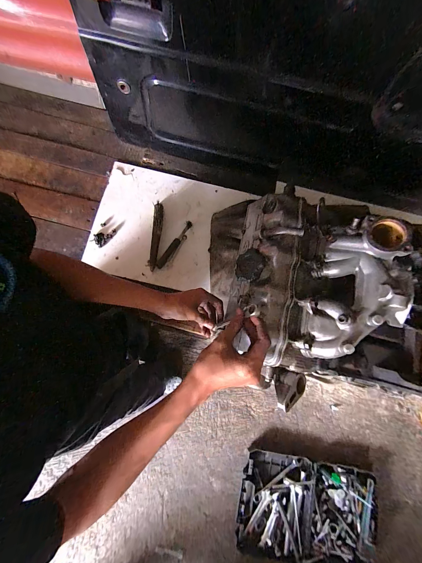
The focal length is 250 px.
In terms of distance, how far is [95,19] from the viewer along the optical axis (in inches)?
16.20

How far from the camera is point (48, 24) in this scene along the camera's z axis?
19.20 inches

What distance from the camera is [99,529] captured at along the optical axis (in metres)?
1.12

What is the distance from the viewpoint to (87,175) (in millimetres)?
715

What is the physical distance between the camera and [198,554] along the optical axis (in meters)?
1.15

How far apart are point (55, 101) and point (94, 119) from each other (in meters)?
0.14

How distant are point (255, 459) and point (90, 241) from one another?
124.2 centimetres

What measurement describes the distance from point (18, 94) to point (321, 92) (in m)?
0.91

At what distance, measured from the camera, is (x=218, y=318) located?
502 mm

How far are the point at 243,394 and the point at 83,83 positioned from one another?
56.05 inches

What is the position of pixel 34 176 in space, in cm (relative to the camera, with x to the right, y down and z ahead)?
(-54.1, -32.3, 68.6)

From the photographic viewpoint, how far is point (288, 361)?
45.3 centimetres

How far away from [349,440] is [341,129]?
1408 mm

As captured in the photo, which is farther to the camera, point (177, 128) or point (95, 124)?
point (95, 124)

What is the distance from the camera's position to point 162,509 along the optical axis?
1.18 metres

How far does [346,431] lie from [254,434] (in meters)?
0.47

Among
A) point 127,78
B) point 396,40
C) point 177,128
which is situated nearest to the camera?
point 396,40

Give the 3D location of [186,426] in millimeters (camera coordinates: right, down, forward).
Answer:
(-129, 687, 1235)

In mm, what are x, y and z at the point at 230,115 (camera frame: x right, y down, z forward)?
(45, -420, 594)

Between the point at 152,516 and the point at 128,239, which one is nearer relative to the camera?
the point at 128,239

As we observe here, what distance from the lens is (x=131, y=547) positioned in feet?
3.75

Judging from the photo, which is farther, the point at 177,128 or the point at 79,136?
the point at 79,136

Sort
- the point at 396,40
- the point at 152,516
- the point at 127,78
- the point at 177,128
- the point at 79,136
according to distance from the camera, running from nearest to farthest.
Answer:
the point at 396,40, the point at 127,78, the point at 177,128, the point at 79,136, the point at 152,516
